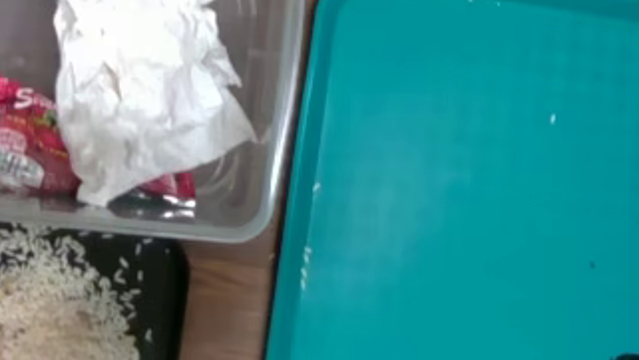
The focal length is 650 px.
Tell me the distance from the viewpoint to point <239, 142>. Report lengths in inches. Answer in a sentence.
That's 16 inches.
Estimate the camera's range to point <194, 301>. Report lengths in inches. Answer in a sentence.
It's 16 inches away.
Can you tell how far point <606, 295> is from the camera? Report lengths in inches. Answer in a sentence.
It's about 17 inches away.
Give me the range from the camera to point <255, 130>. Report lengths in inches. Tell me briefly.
Somewhere near 16 inches.
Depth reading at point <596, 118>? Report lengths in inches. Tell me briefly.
About 17 inches from the camera.
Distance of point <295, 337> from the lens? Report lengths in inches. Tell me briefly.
Looks like 16 inches.
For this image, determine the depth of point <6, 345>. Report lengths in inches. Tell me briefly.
Estimated at 16 inches.
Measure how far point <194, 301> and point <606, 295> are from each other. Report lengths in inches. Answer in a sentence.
The distance is about 11 inches.
